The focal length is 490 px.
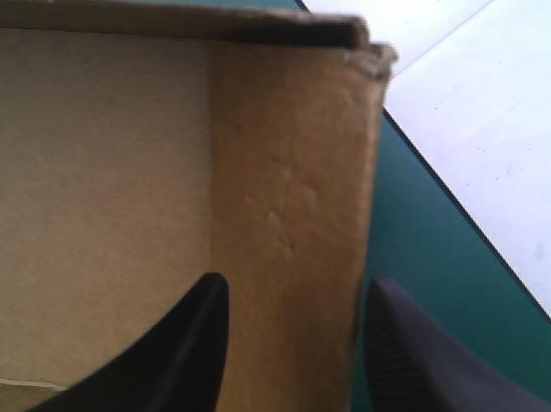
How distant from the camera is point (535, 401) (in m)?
0.072

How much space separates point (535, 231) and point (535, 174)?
3.7 centimetres

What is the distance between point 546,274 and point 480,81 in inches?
5.24

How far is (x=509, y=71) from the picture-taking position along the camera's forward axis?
30.8 cm

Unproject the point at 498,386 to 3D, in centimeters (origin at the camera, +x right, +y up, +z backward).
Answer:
(3.3, -2.7, -7.5)

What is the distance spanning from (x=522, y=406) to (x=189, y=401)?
5.2 cm

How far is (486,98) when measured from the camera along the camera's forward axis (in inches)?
12.25

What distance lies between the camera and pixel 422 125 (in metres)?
0.317

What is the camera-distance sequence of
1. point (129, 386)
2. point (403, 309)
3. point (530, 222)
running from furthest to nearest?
point (530, 222)
point (403, 309)
point (129, 386)

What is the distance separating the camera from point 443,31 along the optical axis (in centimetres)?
30.1

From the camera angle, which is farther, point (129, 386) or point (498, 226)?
point (498, 226)

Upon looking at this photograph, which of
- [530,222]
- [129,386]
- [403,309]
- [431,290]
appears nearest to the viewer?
[129,386]

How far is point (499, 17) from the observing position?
0.302 m

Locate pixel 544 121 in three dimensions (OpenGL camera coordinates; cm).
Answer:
(17.2, 5.4, -31.1)

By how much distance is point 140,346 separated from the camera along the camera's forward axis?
0.286 ft

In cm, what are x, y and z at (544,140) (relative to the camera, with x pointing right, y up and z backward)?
(17.2, 4.2, -31.3)

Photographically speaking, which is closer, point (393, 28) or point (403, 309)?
point (403, 309)

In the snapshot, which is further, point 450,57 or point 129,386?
point 450,57

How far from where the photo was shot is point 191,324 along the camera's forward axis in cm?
9.4

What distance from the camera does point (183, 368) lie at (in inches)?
3.22

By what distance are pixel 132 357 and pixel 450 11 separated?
28.9 cm

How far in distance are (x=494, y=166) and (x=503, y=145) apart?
1.5 cm

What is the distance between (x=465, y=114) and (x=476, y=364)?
262 mm
